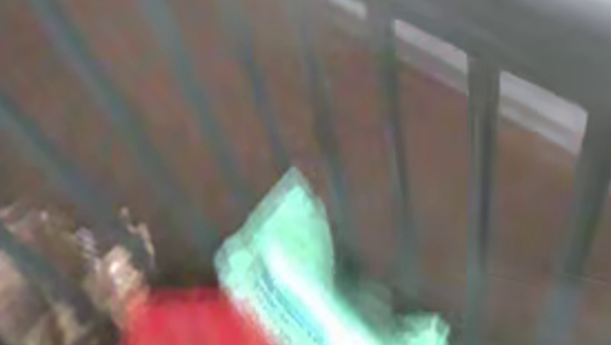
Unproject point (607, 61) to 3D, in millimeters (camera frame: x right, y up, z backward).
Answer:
(76, 28, -175)

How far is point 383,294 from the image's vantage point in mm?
363

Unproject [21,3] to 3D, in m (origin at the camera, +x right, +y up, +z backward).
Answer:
(-0.090, 0.054, -0.242)

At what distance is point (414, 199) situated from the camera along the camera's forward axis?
29.7 centimetres

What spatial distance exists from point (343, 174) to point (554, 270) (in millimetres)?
105

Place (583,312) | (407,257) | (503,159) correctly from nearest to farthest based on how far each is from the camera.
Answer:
1. (503,159)
2. (583,312)
3. (407,257)

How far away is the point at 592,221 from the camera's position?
0.728 feet

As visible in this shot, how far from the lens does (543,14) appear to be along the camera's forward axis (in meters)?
0.182

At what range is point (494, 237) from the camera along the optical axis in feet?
0.891

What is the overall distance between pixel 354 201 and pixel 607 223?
0.435 feet

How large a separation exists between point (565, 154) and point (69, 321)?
305mm

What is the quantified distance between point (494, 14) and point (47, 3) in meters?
0.147

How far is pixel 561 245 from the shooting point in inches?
9.54

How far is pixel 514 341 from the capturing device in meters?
0.312

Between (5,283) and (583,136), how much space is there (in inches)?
13.90

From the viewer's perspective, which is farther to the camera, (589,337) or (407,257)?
(407,257)

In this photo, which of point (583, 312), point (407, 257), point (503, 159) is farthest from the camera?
point (407, 257)

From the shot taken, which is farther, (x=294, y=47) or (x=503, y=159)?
(x=294, y=47)

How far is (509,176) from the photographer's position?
0.242 m

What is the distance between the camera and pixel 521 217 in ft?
0.823

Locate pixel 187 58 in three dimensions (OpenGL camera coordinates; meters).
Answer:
(-0.045, 0.045, -0.292)

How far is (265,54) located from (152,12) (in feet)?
0.145
